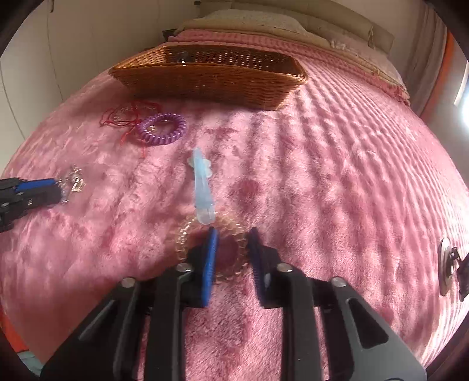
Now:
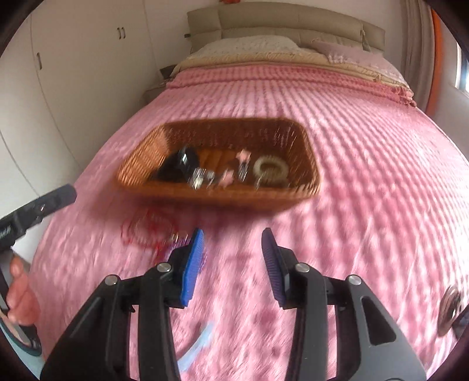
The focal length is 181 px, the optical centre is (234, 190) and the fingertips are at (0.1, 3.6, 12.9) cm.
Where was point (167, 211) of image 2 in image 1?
[151, 102]
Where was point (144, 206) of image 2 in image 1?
[129, 101]
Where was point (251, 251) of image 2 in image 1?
[233, 127]
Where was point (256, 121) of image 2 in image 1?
[252, 50]
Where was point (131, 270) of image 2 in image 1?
[100, 144]
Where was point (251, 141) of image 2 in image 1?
[245, 65]
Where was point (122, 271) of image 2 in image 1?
[91, 147]
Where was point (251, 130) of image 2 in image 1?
[246, 58]
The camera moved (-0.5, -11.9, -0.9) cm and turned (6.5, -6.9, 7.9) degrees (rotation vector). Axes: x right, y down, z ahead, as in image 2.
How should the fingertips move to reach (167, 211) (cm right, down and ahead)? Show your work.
Match in image 1: (151, 102)
Lens distortion: too large to triangulate
Depth ≈ 25.8 cm
Right of the camera ≈ -10.1 cm
Down from the camera ≈ 3.2 cm
From the fingertips = (right, down, depth) − fingertips = (-10.1, 3.2, 25.8) − (0.1, 3.6, 12.9) = (-10.2, -0.4, 12.9) cm
Would the fingertips close on that exact spot? no
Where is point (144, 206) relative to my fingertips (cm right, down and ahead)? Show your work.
Match in image 1: (129, 101)
Lens distortion: too large to triangulate
Depth ≈ 26.9 cm
Right of the camera ≈ -14.6 cm
Down from the camera ≈ 2.6 cm
From the fingertips = (right, down, depth) − fingertips = (-14.6, 2.6, 26.9) − (0.1, 3.6, 12.9) = (-14.7, -1.0, 14.0) cm
Would the fingertips close on that exact spot? no
